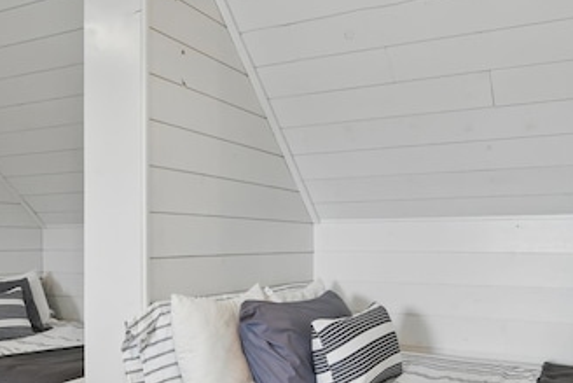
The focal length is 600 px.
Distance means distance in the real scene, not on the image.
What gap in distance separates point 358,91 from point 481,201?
2.39ft

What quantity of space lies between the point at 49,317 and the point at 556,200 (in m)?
2.67

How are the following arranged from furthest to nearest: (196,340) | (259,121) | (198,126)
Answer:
(259,121)
(198,126)
(196,340)

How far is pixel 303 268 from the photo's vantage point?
287 centimetres

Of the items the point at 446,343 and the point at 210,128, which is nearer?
the point at 210,128

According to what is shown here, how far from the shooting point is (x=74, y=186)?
3.25m

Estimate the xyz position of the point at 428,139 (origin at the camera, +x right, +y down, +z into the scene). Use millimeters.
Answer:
(576, -207, 2394)

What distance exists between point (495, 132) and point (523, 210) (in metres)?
0.44

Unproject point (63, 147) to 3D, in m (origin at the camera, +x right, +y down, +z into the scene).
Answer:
(-1.10, -0.21, 3.08)

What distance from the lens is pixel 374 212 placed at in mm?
2806

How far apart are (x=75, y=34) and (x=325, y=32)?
1.09 meters

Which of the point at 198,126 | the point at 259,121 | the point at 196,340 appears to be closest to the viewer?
the point at 196,340

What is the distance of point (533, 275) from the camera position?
96.9 inches

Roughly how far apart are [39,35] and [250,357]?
1.70 m

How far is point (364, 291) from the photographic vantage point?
285cm

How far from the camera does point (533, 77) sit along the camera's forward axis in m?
2.07

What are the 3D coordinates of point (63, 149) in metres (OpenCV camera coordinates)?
(-1.10, -0.20, 3.09)

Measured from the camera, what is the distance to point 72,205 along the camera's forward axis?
339cm

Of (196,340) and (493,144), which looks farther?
(493,144)

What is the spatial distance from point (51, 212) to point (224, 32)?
70.4 inches

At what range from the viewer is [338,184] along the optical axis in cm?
275

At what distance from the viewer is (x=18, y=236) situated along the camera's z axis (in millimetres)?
3556

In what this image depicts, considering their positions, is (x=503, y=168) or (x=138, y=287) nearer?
(x=138, y=287)
